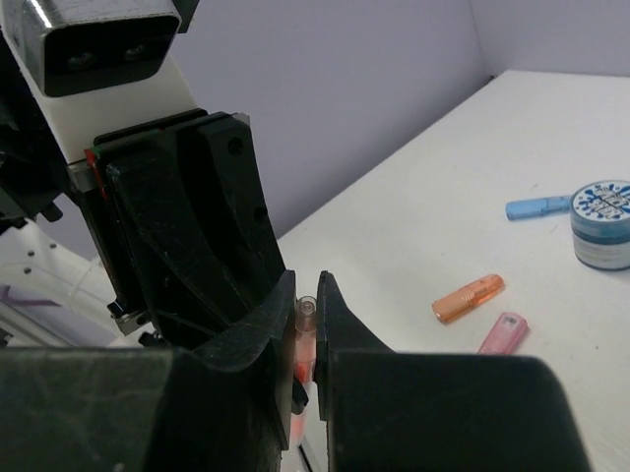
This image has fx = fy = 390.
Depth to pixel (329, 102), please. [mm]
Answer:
approximately 726 mm
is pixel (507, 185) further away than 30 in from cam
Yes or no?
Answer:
no
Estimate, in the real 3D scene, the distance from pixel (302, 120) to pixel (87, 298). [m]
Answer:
approximately 0.470 m
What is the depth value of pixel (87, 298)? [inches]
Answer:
approximately 16.0 in
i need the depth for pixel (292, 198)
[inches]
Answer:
approximately 30.4 in
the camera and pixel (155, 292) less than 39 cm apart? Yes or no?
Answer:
yes
